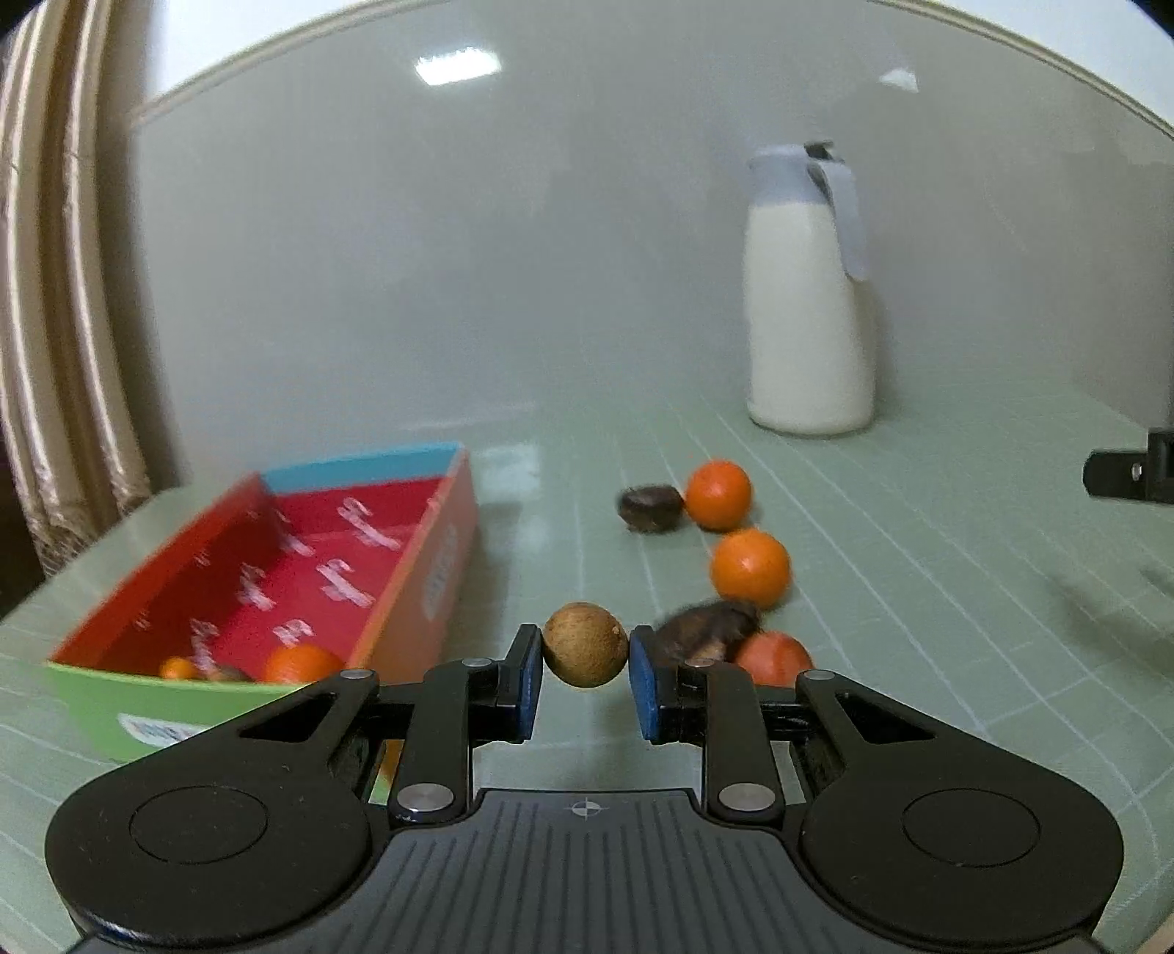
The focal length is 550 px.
Input: Tapping the white container near (813, 369) on its left edge sends it which way, toward the centre or away from the centre of the image?
Output: away from the centre
Input: Suppose a robot must pull the box near (348, 555), not push it, so it lines up with the image centre. Which side of the box near (348, 555) should the gripper hold, right or left?
Output: right
